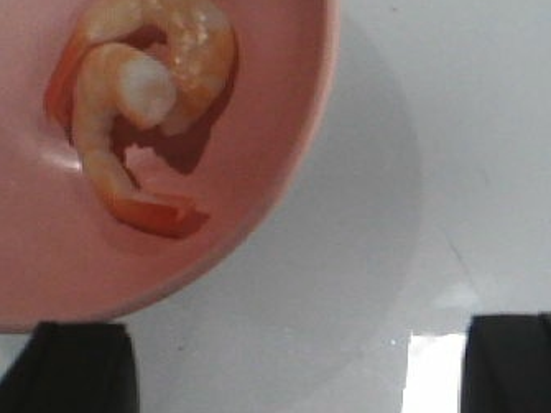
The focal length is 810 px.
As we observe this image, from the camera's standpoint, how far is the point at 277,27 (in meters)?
0.199

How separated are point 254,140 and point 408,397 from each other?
0.088 m

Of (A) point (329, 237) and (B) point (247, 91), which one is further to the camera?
(A) point (329, 237)

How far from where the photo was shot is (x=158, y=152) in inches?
8.61

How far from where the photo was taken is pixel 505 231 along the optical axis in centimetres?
22.6

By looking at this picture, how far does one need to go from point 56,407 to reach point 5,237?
11.3 cm

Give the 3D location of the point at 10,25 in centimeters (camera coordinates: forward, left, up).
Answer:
(22.4, 7.3, 5.0)

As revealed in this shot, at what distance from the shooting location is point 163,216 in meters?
0.197

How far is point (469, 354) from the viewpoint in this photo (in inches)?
4.41

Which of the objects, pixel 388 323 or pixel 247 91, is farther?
pixel 388 323

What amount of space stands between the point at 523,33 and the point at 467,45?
0.051 ft

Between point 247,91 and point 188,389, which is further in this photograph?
point 188,389

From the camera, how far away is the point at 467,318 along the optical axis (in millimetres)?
228

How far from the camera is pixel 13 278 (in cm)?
19.2

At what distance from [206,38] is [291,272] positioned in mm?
70

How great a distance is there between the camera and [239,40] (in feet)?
0.701

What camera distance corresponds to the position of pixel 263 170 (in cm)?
18.0

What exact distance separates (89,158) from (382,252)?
85 mm

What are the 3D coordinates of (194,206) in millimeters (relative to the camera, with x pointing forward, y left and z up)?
(200, 20, 0)

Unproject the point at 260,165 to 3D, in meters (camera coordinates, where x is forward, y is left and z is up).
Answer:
(0.183, 0.003, 0.009)

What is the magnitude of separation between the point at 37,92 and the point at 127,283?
2.82 inches
